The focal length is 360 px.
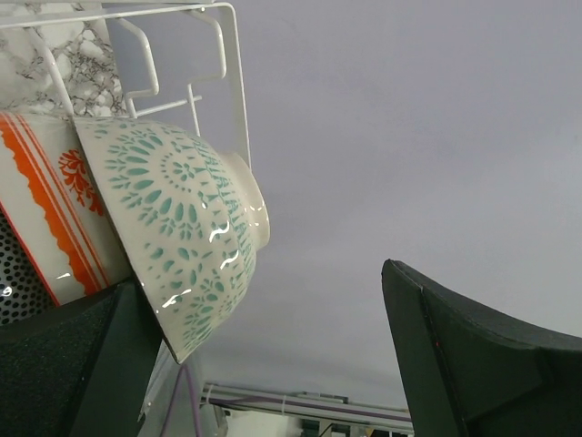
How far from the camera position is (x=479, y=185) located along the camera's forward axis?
0.46 metres

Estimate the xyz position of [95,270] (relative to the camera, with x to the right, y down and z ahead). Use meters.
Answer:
(-0.063, 0.015, 0.113)

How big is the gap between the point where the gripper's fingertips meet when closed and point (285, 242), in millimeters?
422

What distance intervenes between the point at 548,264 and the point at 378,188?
26.9 centimetres

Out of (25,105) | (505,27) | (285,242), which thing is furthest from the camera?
(285,242)

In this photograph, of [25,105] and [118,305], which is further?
[25,105]

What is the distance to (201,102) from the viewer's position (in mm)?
461

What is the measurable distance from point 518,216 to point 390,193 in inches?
6.74

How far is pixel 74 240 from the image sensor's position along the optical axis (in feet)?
0.36

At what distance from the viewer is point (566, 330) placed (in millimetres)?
559

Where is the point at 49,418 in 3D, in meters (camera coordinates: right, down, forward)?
(-0.051, 0.041, 0.074)

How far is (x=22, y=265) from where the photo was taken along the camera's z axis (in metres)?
0.11

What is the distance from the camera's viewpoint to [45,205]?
0.350 feet

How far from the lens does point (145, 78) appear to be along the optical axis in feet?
1.43

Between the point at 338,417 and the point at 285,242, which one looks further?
the point at 338,417

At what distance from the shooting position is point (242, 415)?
937mm

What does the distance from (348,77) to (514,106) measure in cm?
19.2

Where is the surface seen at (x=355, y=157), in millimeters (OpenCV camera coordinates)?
(81, -87, 475)

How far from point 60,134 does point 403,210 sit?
44.7 cm

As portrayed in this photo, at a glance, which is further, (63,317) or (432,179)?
(432,179)

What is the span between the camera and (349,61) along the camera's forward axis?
0.41m

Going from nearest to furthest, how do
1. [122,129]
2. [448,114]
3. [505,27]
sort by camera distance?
[122,129] → [505,27] → [448,114]

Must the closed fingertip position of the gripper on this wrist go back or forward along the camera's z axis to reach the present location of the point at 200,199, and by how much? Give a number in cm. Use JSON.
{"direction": "back", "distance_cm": 2.3}

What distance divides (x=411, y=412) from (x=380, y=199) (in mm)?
405

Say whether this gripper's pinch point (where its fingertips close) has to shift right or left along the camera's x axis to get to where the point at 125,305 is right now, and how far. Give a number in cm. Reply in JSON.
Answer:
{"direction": "left", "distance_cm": 4.3}

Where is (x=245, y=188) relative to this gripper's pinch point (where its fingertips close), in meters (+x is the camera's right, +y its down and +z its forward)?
(-0.014, -0.033, 0.005)

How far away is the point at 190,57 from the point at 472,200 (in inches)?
16.02
